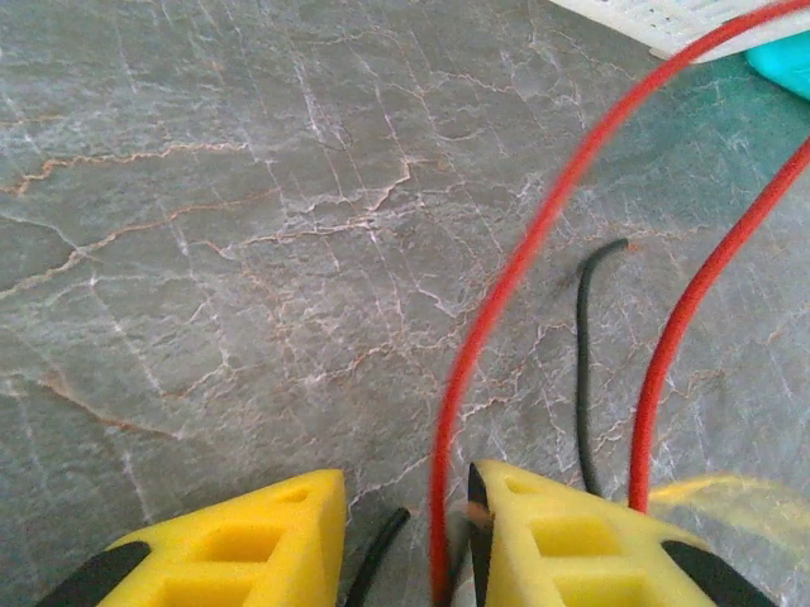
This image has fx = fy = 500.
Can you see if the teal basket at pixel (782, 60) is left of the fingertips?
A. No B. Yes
A
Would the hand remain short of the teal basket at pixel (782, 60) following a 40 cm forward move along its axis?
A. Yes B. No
B
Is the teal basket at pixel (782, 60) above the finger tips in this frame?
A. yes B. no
A
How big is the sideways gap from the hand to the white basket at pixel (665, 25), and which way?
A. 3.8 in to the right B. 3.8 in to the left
A
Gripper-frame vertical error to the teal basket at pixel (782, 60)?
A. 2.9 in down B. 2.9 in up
B
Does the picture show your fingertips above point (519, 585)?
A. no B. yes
B
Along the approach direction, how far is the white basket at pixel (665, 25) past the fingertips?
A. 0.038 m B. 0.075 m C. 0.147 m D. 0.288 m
C
